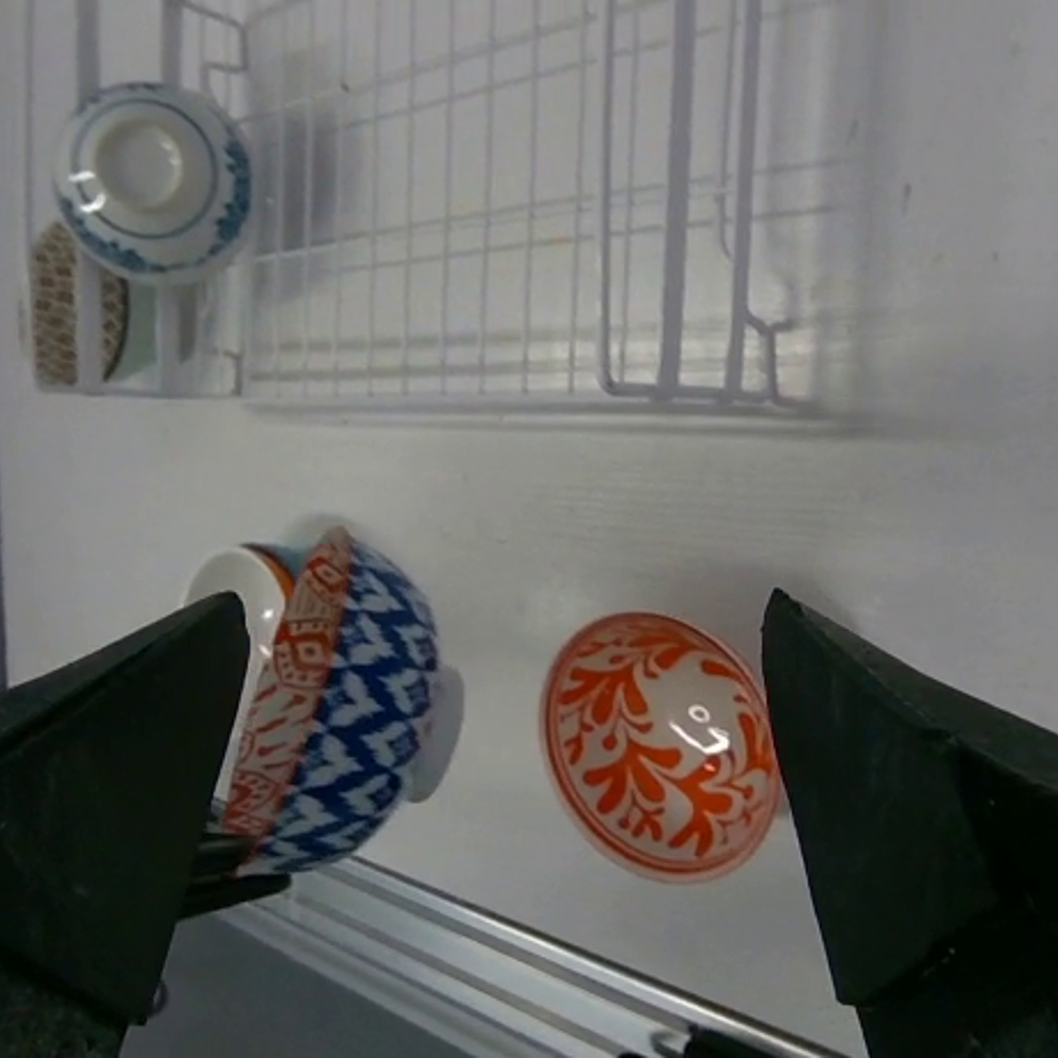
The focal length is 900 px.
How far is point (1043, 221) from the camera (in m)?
0.331
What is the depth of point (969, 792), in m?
0.077
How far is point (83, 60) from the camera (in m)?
0.532
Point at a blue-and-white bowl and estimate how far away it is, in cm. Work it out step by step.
Position in the image: (152, 175)
Edge pixels: (152, 83), (152, 283)
Apparent size = 283 - 83 = 200 px
Actual size: about 11.0 cm
Depth = focal length * actual size / apparent size = 900 * 11.0 / 200 = 49.5 cm
